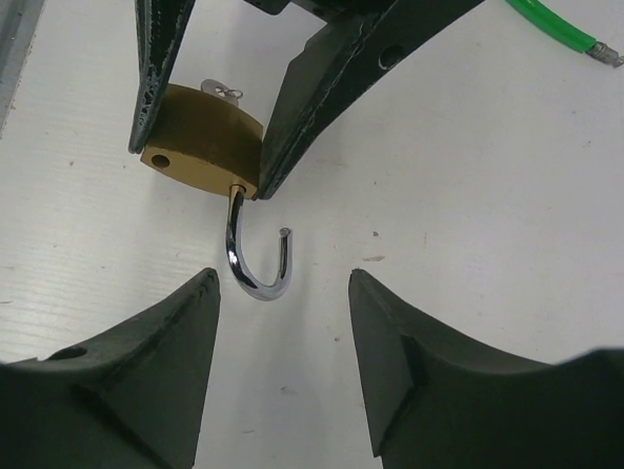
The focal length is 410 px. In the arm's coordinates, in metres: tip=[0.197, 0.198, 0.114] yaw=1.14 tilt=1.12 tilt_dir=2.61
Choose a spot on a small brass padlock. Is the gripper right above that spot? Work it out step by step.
Small brass padlock: at (204, 142)
Where the gripper would land: (275, 283)
Gap right in the picture ≈ -0.031 m
Gap up in the picture ≈ 0.053 m
Picture right, in the arm's axes = (cos(yaw), sin(yaw)) = (cos(1.14), sin(1.14)) = (0.418, 0.909)
Picture up, in the arm's axes = (-sin(yaw), cos(yaw)) = (-0.909, 0.418)
Move = gap right × picture right + gap up × picture up = -0.031 × (0.418, 0.909) + 0.053 × (-0.909, 0.418) = (-0.061, -0.006) m
Target = tip + move = (0.197, 0.198) + (-0.061, -0.006) = (0.136, 0.192) m
Distance to move = √((-0.061)² + (-0.006)²) = 0.061 m
Lined up (within 0.02 m)? 0.061 ≥ 0.02, so no
